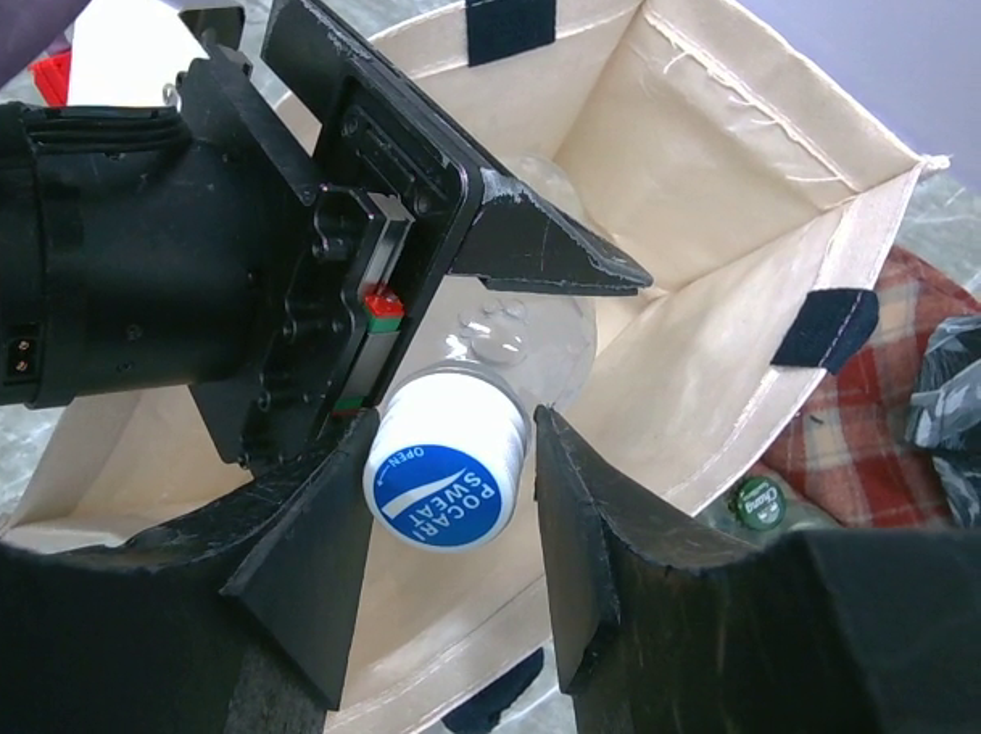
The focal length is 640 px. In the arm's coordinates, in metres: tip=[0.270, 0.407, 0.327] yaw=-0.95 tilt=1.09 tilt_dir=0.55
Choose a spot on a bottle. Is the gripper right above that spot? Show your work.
Bottle: at (492, 354)
Spot straight below the gripper: (455, 422)
Error right in the picture ≈ 0.007 m
Error up in the picture ≈ 0.015 m
Picture right, in the arm's axes = (cos(yaw), sin(yaw)) = (cos(-0.95), sin(-0.95)) = (0.582, -0.813)
Picture up, in the arm's axes = (-sin(yaw), cos(yaw)) = (0.813, 0.582)
Move = error right * picture right + error up * picture up = 0.007 * (0.582, -0.813) + 0.015 * (0.813, 0.582) = (0.016, 0.003) m
New position = tip + move = (0.270, 0.407) + (0.016, 0.003) = (0.286, 0.410) m
Length of the move = sqrt(0.016^2 + 0.003^2) = 0.016 m
Lined up (within 0.02 m)? 0.016 < 0.02, so yes
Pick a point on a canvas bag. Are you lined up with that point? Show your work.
Canvas bag: at (728, 166)
Spot straight below the gripper: (455, 422)
Error right in the picture ≈ 0.145 m
Error up in the picture ≈ 0.137 m
Picture right, in the arm's axes = (cos(yaw), sin(yaw)) = (cos(-0.95), sin(-0.95)) = (0.582, -0.813)
Picture up, in the arm's axes = (-sin(yaw), cos(yaw)) = (0.813, 0.582)
Move = error right * picture right + error up * picture up = 0.145 * (0.582, -0.813) + 0.137 * (0.813, 0.582) = (0.196, -0.038) m
New position = tip + move = (0.270, 0.407) + (0.196, -0.038) = (0.466, 0.369) m
Length of the move = sqrt(0.196^2 + (-0.038)^2) = 0.200 m
Lined up (within 0.02 m)? 0.200 >= 0.02, so no
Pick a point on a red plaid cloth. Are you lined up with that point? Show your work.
Red plaid cloth: at (843, 453)
Spot straight below the gripper: (455, 422)
Error right in the picture ≈ 0.316 m
Error up in the picture ≈ 0.005 m (measured parallel to the ground, though from here the point appears below the landing spot)
Picture right, in the arm's axes = (cos(yaw), sin(yaw)) = (cos(-0.95), sin(-0.95)) = (0.582, -0.813)
Picture up, in the arm's axes = (-sin(yaw), cos(yaw)) = (0.813, 0.582)
Move = error right * picture right + error up * picture up = 0.316 * (0.582, -0.813) + 0.005 * (0.813, 0.582) = (0.188, -0.254) m
New position = tip + move = (0.270, 0.407) + (0.188, -0.254) = (0.458, 0.153) m
Length of the move = sqrt(0.188^2 + (-0.254)^2) = 0.316 m
Lined up (within 0.02 m)? 0.316 >= 0.02, so no
